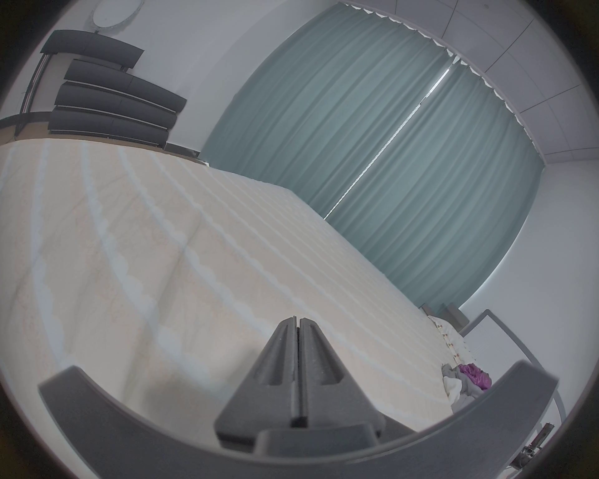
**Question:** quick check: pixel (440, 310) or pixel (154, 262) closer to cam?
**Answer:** pixel (154, 262)

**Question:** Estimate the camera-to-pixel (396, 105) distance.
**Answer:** about 1017 millimeters

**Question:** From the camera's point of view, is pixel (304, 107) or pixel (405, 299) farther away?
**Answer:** pixel (304, 107)

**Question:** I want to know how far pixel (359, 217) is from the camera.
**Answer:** about 1313 millimeters

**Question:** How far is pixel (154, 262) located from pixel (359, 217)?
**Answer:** about 1372 millimeters

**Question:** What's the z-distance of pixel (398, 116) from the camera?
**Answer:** about 1039 millimeters

